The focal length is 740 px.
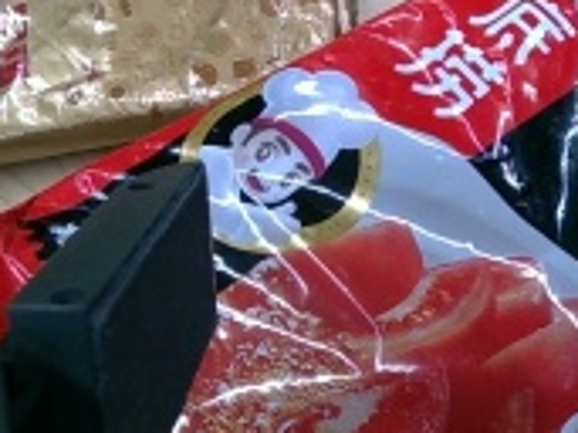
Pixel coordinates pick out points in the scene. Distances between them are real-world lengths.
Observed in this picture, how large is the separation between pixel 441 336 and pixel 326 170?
0.124 ft

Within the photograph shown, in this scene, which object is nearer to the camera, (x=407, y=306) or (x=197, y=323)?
(x=197, y=323)

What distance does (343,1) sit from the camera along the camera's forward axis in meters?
0.178

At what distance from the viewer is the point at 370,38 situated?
6.07 inches

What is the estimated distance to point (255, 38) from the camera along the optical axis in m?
0.175

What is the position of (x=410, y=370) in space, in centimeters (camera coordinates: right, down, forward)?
(2.1, 2.6, 12.8)

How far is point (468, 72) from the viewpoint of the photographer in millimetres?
148

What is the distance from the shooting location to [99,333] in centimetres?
6.6

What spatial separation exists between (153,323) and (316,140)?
0.073 m

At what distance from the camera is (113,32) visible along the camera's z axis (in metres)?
0.179

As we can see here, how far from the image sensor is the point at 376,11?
203 millimetres

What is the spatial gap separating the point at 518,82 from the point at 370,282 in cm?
5.3

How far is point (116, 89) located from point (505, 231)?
0.316 feet

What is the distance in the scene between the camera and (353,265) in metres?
0.135

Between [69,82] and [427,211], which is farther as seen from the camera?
[69,82]

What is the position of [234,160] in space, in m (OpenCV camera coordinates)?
(-0.010, -0.011, 0.143)

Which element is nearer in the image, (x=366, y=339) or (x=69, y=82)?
(x=366, y=339)

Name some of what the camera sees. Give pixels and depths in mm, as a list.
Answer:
- noodle packet (552, 292): 133 mm
